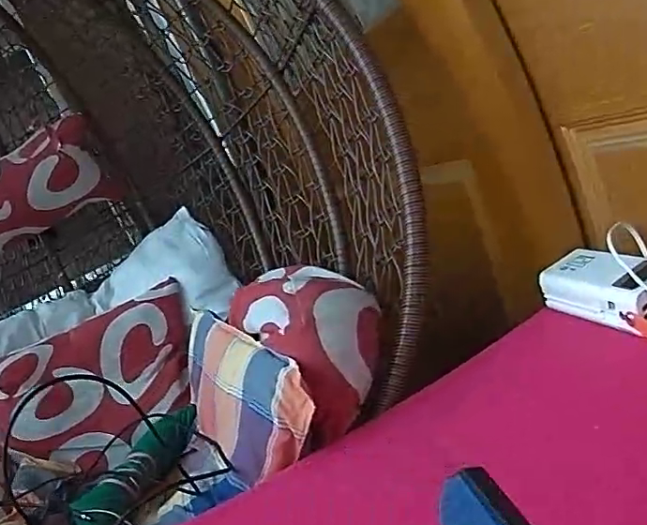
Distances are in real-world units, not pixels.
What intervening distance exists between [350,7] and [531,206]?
37.9 cm

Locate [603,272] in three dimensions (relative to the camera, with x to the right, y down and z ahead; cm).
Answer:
(26.8, 0.5, 50.4)

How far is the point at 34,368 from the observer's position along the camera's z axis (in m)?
0.836

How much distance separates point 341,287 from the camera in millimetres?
588

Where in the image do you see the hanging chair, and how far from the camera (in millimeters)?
(311,121), 791 millimeters

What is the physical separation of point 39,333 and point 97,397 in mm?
219

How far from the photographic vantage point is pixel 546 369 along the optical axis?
47.4 cm

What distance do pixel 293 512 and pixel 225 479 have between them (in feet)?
0.493

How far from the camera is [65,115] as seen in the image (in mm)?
958

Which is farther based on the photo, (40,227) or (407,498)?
(40,227)

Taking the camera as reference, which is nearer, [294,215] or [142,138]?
[294,215]

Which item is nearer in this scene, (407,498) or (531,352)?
(407,498)

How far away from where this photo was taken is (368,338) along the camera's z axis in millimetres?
551

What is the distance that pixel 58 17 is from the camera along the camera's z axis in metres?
0.929

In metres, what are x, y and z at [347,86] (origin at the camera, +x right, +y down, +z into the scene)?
(0.034, -0.207, 0.665)

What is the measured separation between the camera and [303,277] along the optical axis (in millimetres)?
606

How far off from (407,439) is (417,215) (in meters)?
0.224

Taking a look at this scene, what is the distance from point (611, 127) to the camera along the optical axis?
1.648ft
